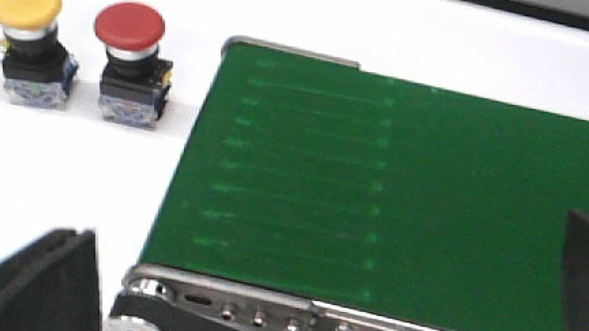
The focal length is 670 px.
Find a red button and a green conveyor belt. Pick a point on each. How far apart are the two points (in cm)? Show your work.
Red button: pixel (131, 27), depth ≈ 37.9 cm
Green conveyor belt: pixel (438, 187), depth ≈ 33.8 cm
Gap across the image ≈ 18.8 cm
Depth gap = 37.9 − 33.8 = 4.1 cm
Distance = √(gap across the image² + depth gap²) = √(18.8² + 4.1²) = 19.2 cm
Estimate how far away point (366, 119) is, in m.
0.363
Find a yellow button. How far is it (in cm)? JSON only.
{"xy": [23, 8], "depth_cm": 37.6}
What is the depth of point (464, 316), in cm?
29.1
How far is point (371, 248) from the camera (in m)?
0.308
